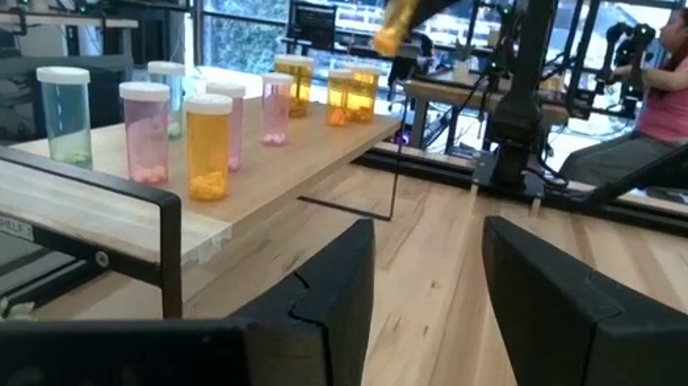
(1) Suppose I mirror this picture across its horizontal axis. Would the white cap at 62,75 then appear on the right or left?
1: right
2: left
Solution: 2
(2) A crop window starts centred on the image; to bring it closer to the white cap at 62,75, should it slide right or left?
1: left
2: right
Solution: 1
